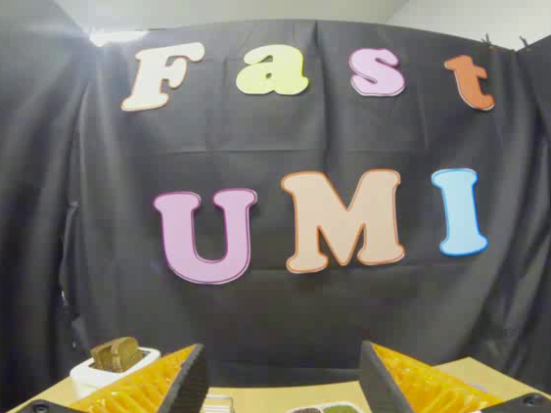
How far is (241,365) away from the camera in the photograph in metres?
0.764

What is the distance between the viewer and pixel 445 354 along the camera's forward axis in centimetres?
75.6

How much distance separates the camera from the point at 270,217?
2.752 ft

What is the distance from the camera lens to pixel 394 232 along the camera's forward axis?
32.64 inches

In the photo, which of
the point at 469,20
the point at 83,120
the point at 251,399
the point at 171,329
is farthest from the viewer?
the point at 469,20

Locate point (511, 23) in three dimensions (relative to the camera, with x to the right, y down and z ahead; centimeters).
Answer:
(119.9, -113.5, 104.9)

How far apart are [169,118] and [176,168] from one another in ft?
0.625

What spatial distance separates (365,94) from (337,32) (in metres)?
0.328

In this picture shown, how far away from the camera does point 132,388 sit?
9.1 centimetres

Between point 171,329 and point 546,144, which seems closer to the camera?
point 171,329

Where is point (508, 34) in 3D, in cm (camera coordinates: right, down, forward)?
(117.3, -105.5, 108.5)

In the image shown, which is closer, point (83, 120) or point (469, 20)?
point (83, 120)

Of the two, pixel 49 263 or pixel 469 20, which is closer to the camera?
pixel 49 263

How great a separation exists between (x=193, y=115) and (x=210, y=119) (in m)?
0.059

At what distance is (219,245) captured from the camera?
83.0 cm

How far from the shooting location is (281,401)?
21.54 inches

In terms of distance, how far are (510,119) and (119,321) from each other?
157.3cm

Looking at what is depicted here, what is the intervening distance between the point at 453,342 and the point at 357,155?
700mm

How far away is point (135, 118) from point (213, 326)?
743 millimetres

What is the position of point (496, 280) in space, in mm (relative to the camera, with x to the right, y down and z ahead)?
(697, 260, 815)

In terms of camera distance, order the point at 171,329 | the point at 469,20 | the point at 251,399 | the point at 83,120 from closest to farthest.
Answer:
the point at 251,399 → the point at 171,329 → the point at 83,120 → the point at 469,20

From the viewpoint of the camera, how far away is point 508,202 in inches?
34.39

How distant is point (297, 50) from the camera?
0.956 meters
